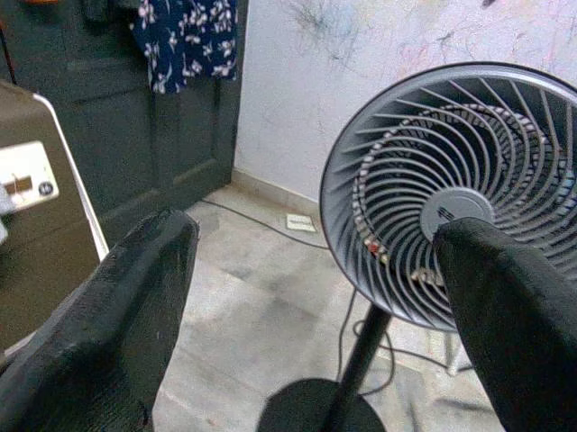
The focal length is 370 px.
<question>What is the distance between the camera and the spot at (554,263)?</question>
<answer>0.317 meters</answer>
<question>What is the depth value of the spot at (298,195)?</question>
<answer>1.465 meters</answer>
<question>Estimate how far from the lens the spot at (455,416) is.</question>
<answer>0.893 meters</answer>
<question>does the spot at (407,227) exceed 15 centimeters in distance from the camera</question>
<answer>yes</answer>
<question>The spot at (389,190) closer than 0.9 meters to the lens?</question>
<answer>yes</answer>
